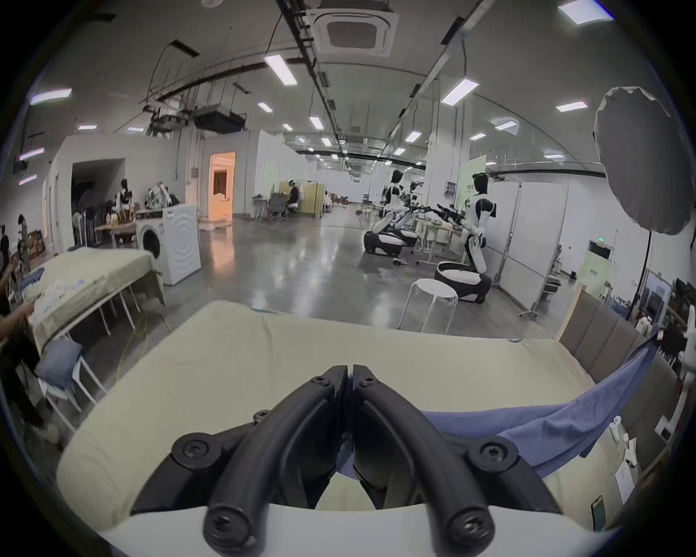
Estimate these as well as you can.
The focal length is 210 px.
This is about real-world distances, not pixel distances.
How far does point (313,292) sit from point (264,238)? Tell me briefly. The distance of point (264,238) from point (313,292) is about 2.66 metres.
How far does point (329,324) sit from point (431,198)? Tell me briefly. The distance of point (431,198) from point (329,324) is about 5.62 metres.
How far does point (483,370) sit from point (501,246)? Tell me briefly. The distance of point (501,246) from point (483,370) is about 3.18 metres.
